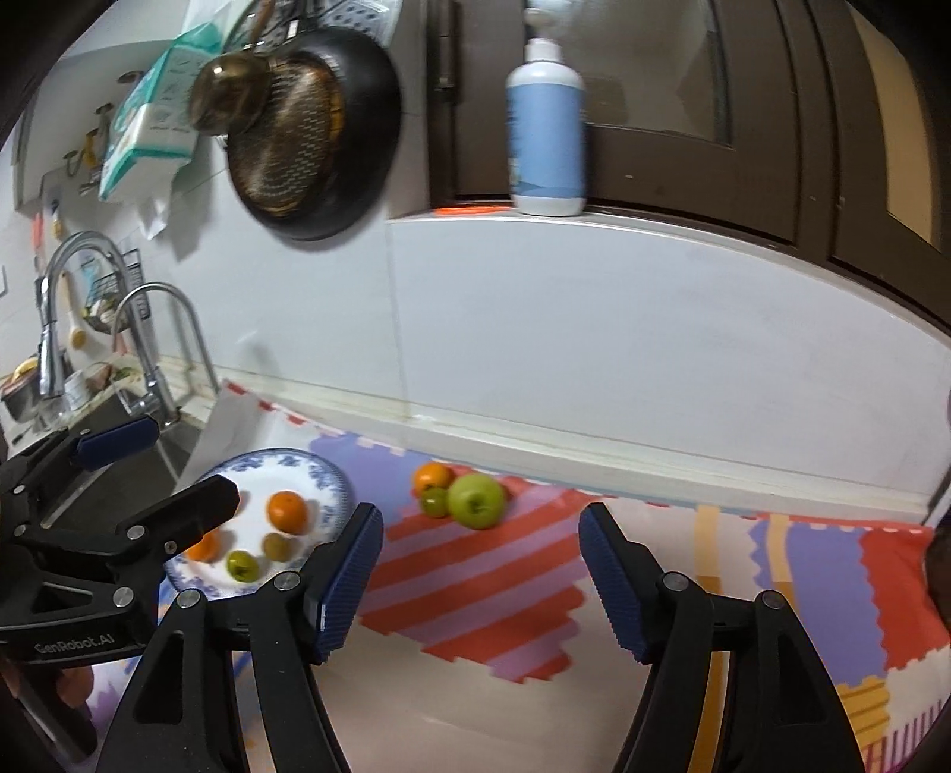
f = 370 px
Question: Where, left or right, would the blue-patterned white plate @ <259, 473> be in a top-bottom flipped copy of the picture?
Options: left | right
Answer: left

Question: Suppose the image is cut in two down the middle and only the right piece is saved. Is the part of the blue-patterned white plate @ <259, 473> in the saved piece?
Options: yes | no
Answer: no

